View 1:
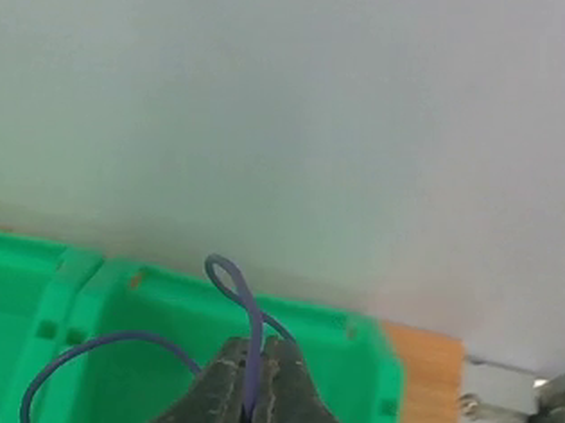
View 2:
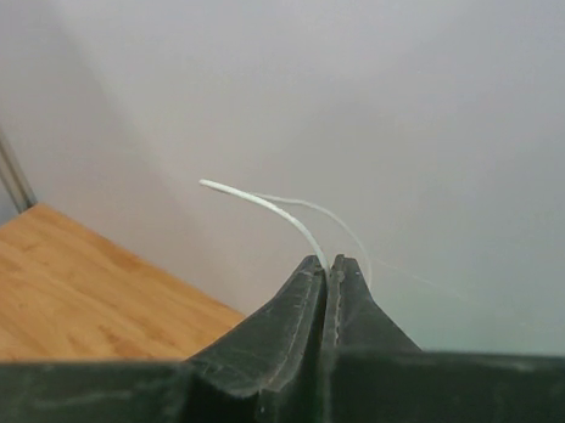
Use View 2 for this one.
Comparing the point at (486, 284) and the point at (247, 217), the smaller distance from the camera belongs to the point at (486, 284).
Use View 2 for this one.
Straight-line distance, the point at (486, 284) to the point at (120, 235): 637 mm.
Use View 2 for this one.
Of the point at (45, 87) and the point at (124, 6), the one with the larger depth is the point at (45, 87).
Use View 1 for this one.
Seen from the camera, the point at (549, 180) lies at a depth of 264 mm.
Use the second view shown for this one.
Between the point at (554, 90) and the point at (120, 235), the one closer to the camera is the point at (554, 90).
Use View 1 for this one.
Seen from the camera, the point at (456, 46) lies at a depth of 222 mm.
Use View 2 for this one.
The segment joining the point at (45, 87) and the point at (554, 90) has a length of 688 mm.
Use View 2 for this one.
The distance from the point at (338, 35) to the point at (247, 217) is 289 mm.
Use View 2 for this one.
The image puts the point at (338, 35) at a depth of 424 mm.
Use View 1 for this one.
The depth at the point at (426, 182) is 276 mm.
